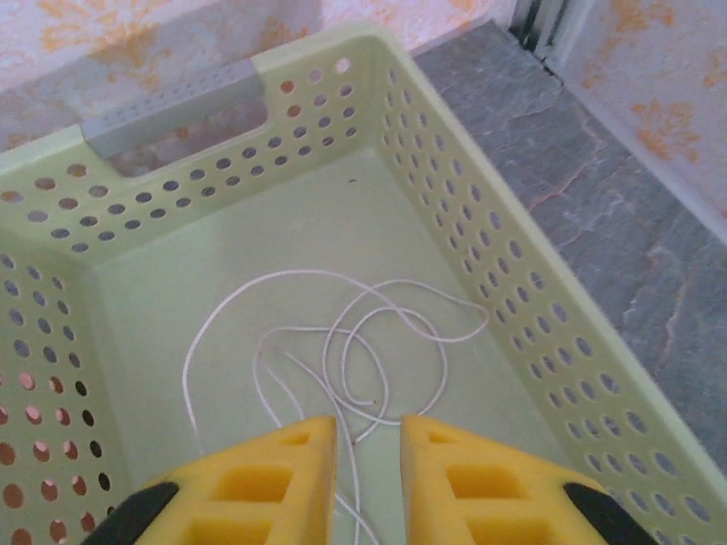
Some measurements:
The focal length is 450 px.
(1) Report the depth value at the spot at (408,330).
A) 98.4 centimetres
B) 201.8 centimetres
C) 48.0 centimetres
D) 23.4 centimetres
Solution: D
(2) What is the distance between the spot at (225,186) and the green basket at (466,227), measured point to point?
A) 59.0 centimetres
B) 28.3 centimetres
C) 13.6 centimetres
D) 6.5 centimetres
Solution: C
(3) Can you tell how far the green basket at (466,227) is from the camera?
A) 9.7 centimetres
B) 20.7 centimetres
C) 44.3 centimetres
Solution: B
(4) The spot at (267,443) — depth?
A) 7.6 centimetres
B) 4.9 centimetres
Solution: A
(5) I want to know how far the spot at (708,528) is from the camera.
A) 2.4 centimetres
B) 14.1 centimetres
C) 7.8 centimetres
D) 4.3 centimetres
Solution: B
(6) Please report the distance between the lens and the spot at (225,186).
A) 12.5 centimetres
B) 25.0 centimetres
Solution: B
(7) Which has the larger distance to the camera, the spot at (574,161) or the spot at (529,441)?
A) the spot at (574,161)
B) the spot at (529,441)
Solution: A
